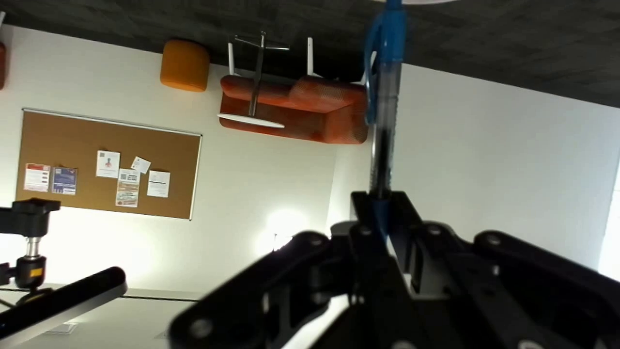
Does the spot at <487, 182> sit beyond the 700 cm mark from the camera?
nope
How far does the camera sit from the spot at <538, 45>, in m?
roughly 2.258 m
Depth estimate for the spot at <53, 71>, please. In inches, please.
roughly 163.9 in
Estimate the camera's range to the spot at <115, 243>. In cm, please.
roughly 450.8 cm
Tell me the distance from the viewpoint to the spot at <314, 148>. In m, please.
roughly 4.572 m
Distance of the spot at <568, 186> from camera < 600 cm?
yep
